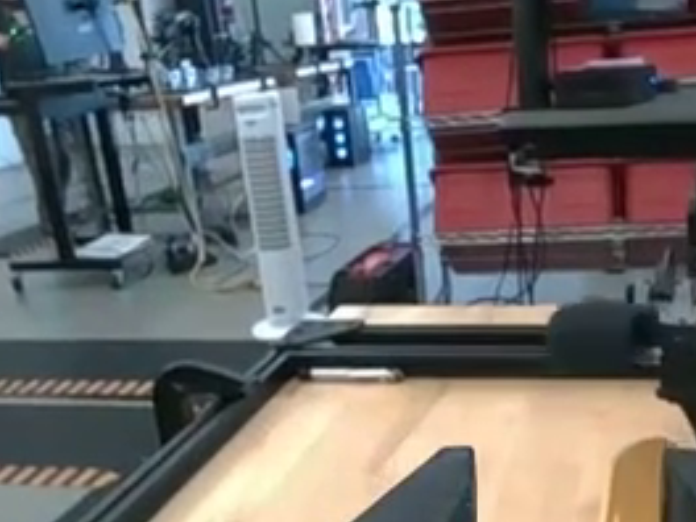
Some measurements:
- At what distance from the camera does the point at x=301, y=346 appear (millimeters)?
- The depth is 744 mm.
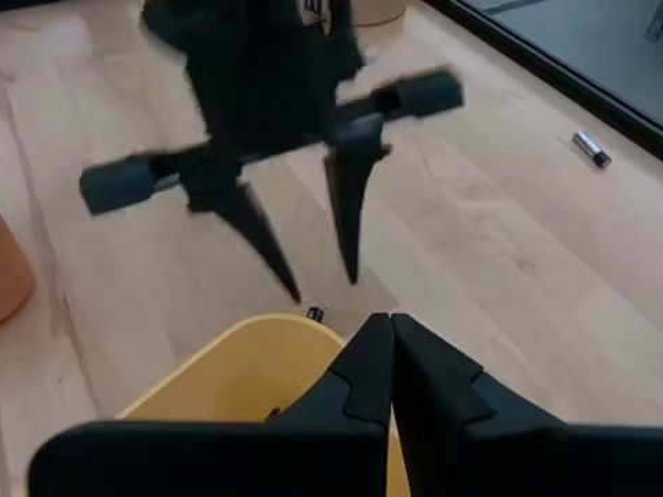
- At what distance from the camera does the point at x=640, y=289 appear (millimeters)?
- The depth is 308 mm.
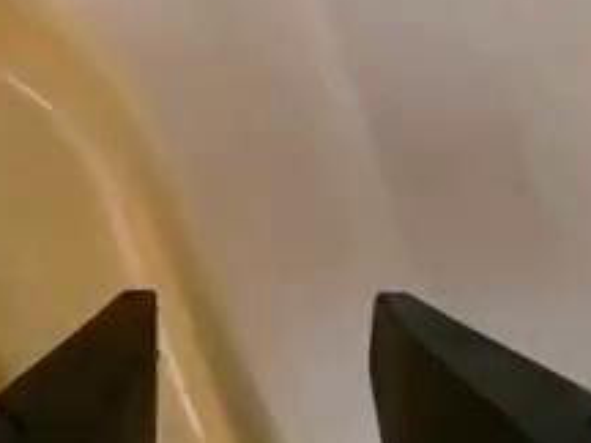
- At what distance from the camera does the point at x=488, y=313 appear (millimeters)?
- The depth is 147 mm.
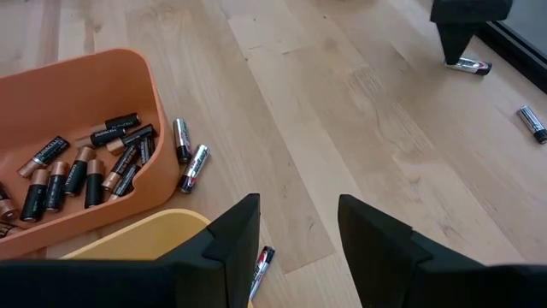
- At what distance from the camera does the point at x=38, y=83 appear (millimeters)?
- The depth is 252 mm.
